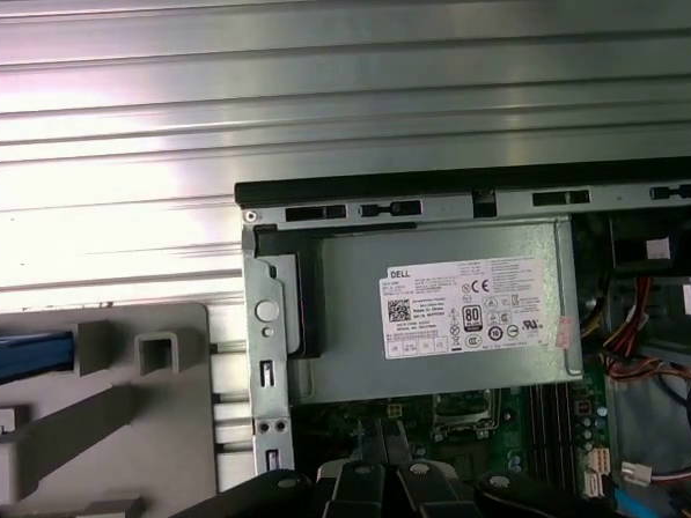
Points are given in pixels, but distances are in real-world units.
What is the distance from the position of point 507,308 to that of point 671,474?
0.273m

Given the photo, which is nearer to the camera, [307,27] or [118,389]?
[118,389]

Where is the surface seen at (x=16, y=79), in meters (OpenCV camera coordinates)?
(-0.268, -0.147, 0.376)

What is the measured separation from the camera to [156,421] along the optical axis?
14.05 inches

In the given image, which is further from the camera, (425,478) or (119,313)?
(119,313)

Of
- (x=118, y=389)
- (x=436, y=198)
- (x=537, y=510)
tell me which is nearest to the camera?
(x=537, y=510)

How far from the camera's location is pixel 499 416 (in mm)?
346

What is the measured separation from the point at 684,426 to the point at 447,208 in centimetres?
32.1

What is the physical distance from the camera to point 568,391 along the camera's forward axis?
0.348m

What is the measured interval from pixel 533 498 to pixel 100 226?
371 mm

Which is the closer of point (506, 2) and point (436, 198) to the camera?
point (436, 198)

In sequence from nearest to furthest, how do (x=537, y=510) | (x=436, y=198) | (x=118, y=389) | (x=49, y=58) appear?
1. (x=537, y=510)
2. (x=436, y=198)
3. (x=118, y=389)
4. (x=49, y=58)

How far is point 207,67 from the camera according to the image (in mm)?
379

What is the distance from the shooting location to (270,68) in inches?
14.96

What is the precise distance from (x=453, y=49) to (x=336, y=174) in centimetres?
14.5

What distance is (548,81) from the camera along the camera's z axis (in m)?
0.383

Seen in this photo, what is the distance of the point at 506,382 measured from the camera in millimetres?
212

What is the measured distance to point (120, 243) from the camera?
37.0 centimetres

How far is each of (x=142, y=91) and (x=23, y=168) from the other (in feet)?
0.374

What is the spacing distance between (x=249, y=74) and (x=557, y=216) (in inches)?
10.93

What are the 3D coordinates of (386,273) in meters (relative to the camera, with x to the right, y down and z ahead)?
(0.019, 0.007, 0.213)

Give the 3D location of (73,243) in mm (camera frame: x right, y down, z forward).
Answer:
(-219, -13, 369)

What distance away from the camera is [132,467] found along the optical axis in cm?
35.3
